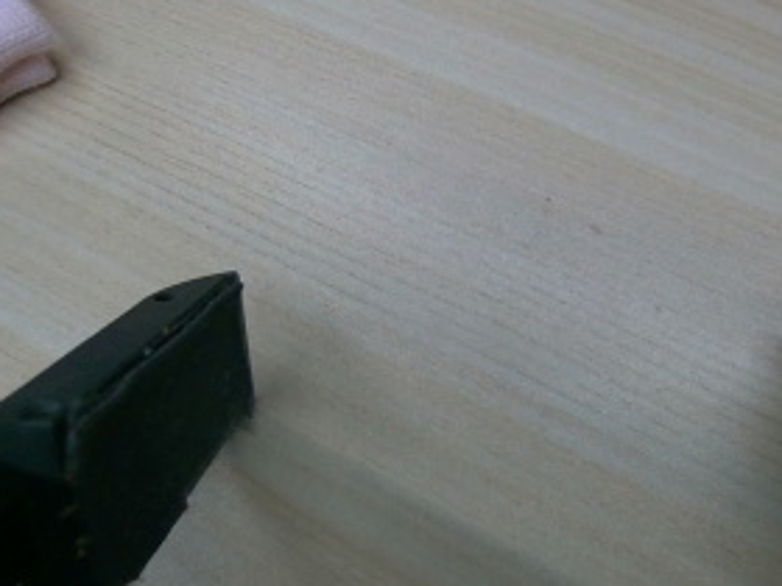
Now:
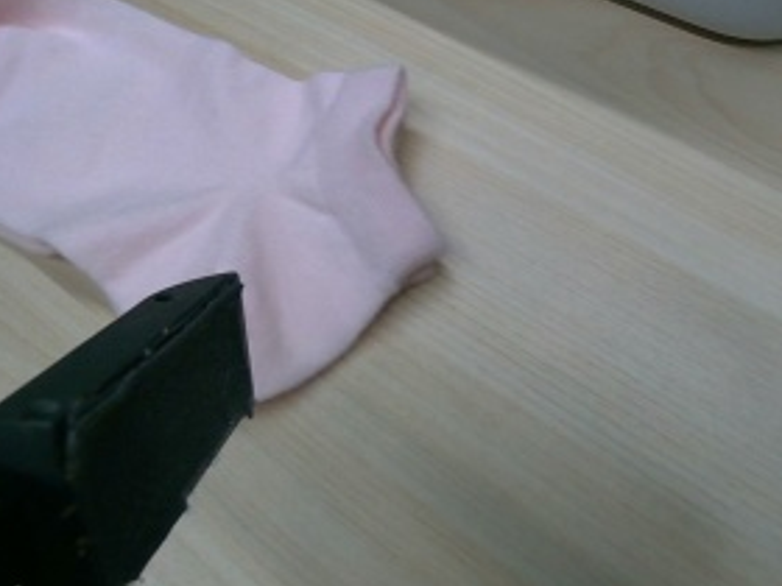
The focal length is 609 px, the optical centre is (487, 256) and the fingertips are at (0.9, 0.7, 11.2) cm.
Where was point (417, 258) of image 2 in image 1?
[5, 44]
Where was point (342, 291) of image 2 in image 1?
out of view
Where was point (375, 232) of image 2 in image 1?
out of view
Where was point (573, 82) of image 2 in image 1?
out of view
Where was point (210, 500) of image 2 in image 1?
out of view
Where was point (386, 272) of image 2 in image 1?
out of view
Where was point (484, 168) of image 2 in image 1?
out of view
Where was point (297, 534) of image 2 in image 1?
out of view
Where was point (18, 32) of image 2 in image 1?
out of view
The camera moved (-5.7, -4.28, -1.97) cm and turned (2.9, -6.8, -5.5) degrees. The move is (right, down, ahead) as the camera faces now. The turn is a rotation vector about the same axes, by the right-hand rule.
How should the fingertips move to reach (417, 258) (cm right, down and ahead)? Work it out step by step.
In image 1: (5, 44)
Lens distortion: small
Without the rotation = (5, 44) rotated by (-2.9, 6.8, 5.5) degrees = (138, 55)
Shift in x = 138 - 417 = -279 px
Pixels from centre = 138 - 487 = -349 px
Depth = (focal length * move right - pixels from centre * move ahead) / shift = (609 * (-5.7) - (-349) * (-1.97)) / (-279) = (-3471.3 - 687.53) / (-279) = -4158.83 / (-279) = 14.9 cm
Right of the camera = (x - centre x) * depth / focal length = (417 - 487) * 14.9 / 609 = -1.7 cm
Down from the camera = (y - centre y) * depth / focal length = (258 - 256) * 14.9 / 609 = 0.0 cm
Offset = (right, down, depth) - fingertips = (-1.7, 0.0, 14.9) - (0.9, 0.7, 11.2) = (-2.6, -0.7, 3.7) cm
Between the fingers? no
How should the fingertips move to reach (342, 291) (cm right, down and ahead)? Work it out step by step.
In image 1: out of view, so can't triangulate
Estimated depth ~ 14.9 cm
Right of the camera = (x - centre x) * depth / focal length = (342 - 487) * 14.9 / 609 = -3.5 cm
Down from the camera = (y - centre y) * depth / focal length = (291 - 256) * 14.9 / 609 = 0.9 cm
Offset = (right, down, depth) - fingertips = (-3.5, 0.9, 14.9) - (0.9, 0.7, 11.2) = (-4.4, 0.2, 3.7) cm
Between the fingers? no
